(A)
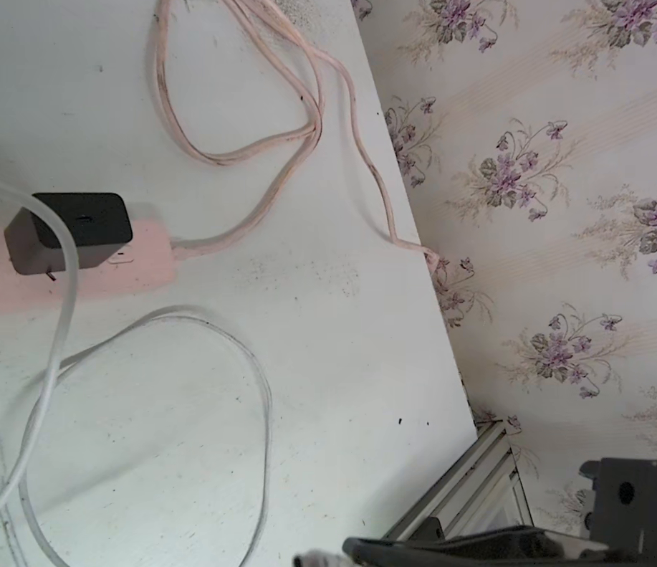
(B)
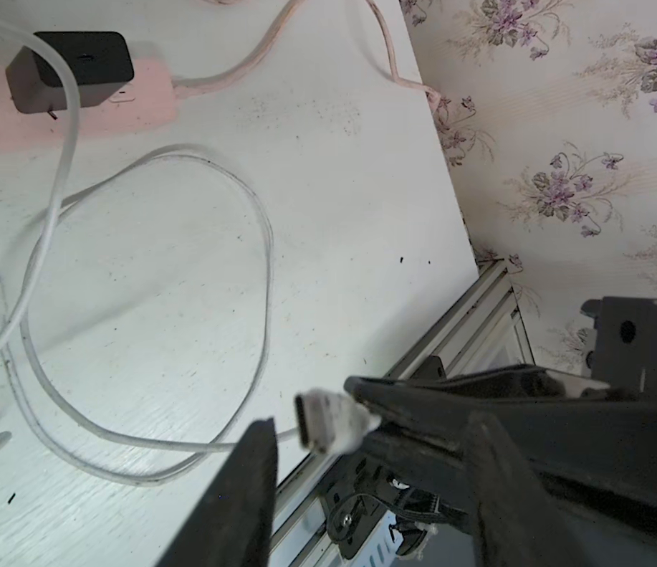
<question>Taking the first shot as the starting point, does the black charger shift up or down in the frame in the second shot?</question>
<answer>Up.</answer>
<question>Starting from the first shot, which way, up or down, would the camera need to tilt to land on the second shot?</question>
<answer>Down.</answer>
